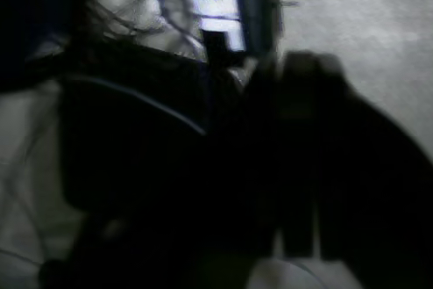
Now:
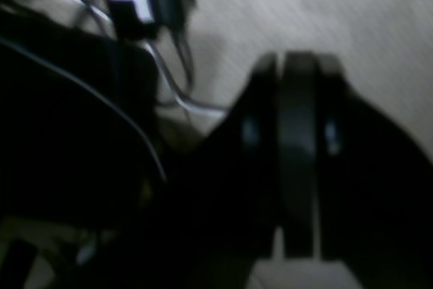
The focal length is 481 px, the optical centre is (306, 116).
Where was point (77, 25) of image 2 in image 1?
[172, 52]
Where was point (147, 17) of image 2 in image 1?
[238, 46]
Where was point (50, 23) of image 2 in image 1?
[150, 51]
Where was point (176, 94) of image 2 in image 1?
hidden
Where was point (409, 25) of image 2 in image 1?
out of view
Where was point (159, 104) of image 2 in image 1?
hidden
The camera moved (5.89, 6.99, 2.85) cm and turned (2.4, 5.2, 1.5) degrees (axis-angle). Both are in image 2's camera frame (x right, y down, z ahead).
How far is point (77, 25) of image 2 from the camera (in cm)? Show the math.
Match in image 1: (172, 52)
Lens distortion: small
Without the rotation = (172, 52) rotated by (-2.4, -5.2, -1.5) degrees = (123, 75)
Shift in y = 75 − 25 = 50 px
Pixels from centre = 75 − 116 = -41 px
Depth = (focal length × move down − pixels from centre × move ahead) ÷ shift = (481 × 6.99 − (-41) × 2.85) ÷ 50 = (3362.19 − (-116.85)) ÷ 50 = 3479.04 ÷ 50 = 69.6 cm
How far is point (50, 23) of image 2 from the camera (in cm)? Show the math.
Match in image 1: (150, 51)
Lens distortion: small
Without the rotation = (150, 51) rotated by (-2.4, -5.2, -1.5) degrees = (100, 74)
Shift in y = 74 − 23 = 51 px
Pixels from centre = 74 − 116 = -42 px
Depth = (focal length × move down − pixels from centre × move ahead) ÷ shift = (481 × 6.99 − (-42) × 2.85) ÷ 51 = (3362.19 − (-119.7)) ÷ 51 = 3481.89 ÷ 51 = 68.3 cm
